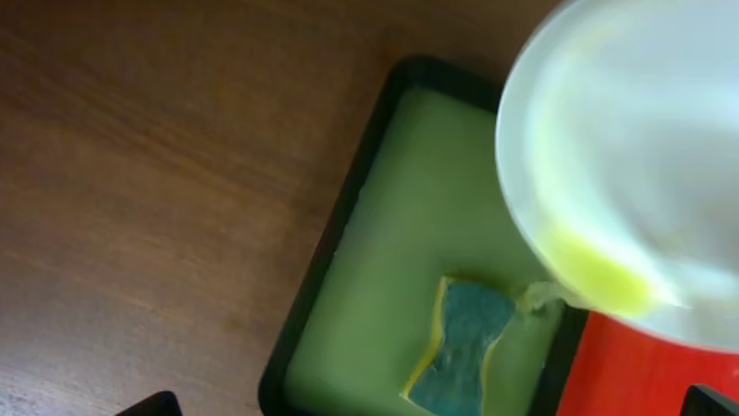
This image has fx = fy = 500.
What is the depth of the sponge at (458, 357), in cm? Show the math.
True span ≈ 9.6 cm
Edges: (439, 415), (483, 284)
Span in pixels = √((483 - 439)² + (415 - 284)²) = 138 px
Distance from the camera = focal length × true span / span in pixels = 500 × 9.6 / 138 = 34.8 cm
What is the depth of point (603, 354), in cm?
37.1
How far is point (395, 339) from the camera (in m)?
0.359
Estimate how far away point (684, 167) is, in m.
0.237
